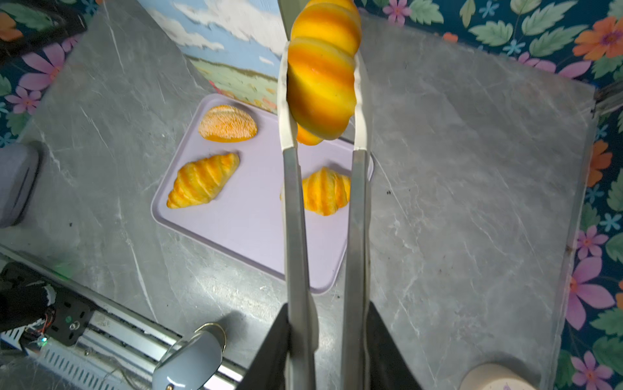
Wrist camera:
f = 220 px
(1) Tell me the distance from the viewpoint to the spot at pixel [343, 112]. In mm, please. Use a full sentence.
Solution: In camera coordinates, the spot at pixel [343, 112] has a depth of 131 millimetres.
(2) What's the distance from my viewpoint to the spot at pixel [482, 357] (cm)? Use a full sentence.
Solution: The spot at pixel [482, 357] sits 37 centimetres from the camera.
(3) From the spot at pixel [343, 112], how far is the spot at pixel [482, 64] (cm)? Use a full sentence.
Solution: The Euclidean distance from the spot at pixel [343, 112] to the spot at pixel [482, 64] measures 50 centimetres.
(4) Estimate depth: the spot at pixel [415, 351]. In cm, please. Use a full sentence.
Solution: In this image, the depth of the spot at pixel [415, 351] is roughly 37 centimetres.
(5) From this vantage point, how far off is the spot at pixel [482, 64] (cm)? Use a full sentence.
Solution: The camera sees the spot at pixel [482, 64] at a depth of 46 centimetres.
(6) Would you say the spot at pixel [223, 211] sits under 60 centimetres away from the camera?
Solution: yes
